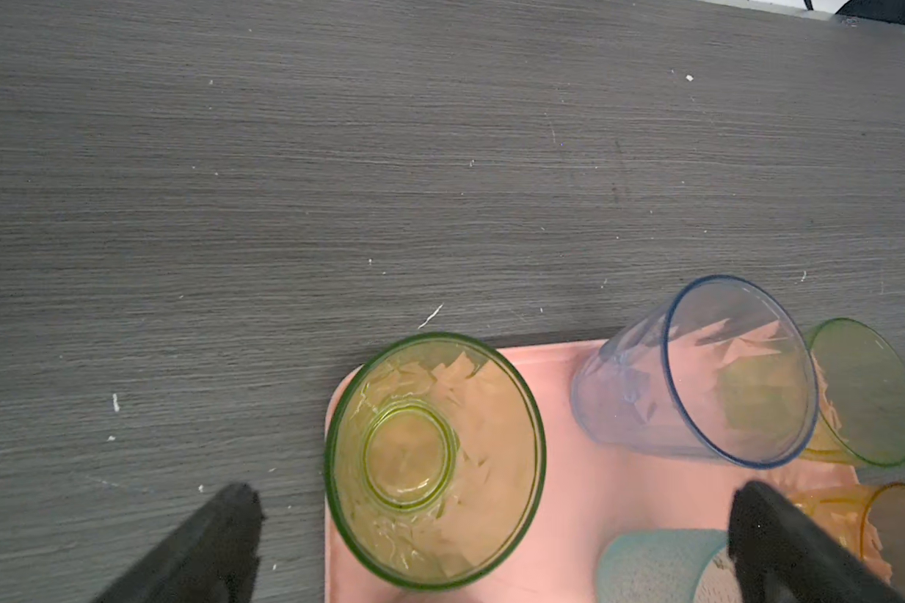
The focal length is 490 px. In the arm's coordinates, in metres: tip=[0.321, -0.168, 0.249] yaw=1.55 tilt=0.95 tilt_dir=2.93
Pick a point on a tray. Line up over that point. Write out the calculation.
Tray: at (613, 491)
Going straight down, the gripper lands at: (388, 501)
Offset right in the image ≈ 0.150 m
Offset up in the image ≈ 0.004 m
Image right, in the arm's axes = (cos(yaw), sin(yaw)) = (cos(1.55), sin(1.55)) = (0.021, 1.000)
Image up, in the arm's axes = (-sin(yaw), cos(yaw)) = (-1.000, 0.021)
Move = offset right × image right + offset up × image up = 0.150 × (0.021, 1.000) + 0.004 × (-1.000, 0.021) = (-0.001, 0.150) m
Target = tip + move = (0.321, -0.168) + (-0.001, 0.150) = (0.320, -0.018) m
Distance to move = √((-0.001)² + 0.150²) = 0.150 m
Lined up before the move (within 0.02 m)? 0.150 ≥ 0.02, so no
